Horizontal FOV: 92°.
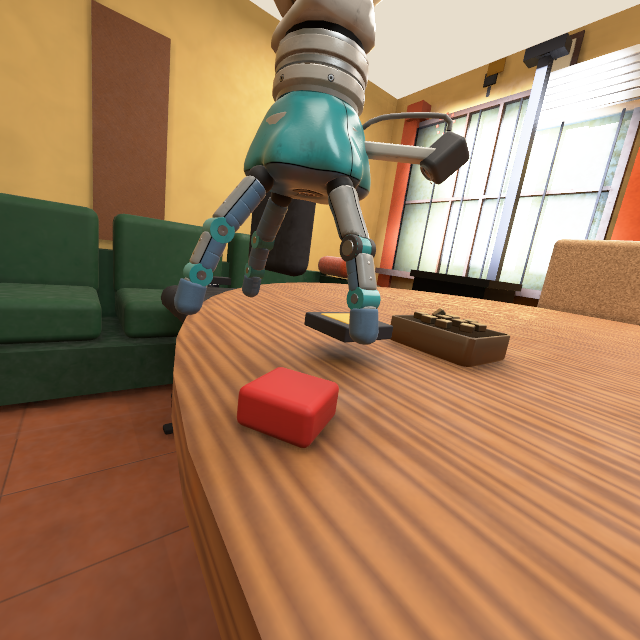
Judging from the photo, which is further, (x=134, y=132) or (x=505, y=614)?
(x=134, y=132)

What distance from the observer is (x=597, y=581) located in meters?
0.118

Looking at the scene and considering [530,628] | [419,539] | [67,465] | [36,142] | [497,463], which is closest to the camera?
[530,628]

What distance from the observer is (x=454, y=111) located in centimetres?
336.2

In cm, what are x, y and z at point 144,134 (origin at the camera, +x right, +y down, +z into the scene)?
(-139.9, -147.8, 245.9)

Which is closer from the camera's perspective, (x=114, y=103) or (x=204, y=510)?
(x=204, y=510)

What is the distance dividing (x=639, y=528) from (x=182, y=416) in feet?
0.822

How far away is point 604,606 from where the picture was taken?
0.109 m

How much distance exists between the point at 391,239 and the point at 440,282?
152.9 centimetres

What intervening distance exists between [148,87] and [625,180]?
3713 millimetres

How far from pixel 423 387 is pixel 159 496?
1168 mm

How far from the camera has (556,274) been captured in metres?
1.700

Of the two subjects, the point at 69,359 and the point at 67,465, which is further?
the point at 69,359

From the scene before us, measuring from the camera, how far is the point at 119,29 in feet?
7.315

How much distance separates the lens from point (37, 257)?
1769 millimetres

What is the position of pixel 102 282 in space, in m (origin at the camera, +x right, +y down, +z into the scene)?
(-1.453, -0.251, 2.062)

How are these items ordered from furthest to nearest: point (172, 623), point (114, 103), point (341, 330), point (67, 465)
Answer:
point (114, 103) → point (67, 465) → point (172, 623) → point (341, 330)

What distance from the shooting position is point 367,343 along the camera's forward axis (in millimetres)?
168

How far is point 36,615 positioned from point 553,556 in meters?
1.114

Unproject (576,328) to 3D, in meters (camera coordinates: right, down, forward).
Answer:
(0.804, 0.027, 0.967)

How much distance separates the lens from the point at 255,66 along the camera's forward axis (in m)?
2.858

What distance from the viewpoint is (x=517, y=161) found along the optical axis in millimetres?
2567

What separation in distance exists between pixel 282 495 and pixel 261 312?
421mm
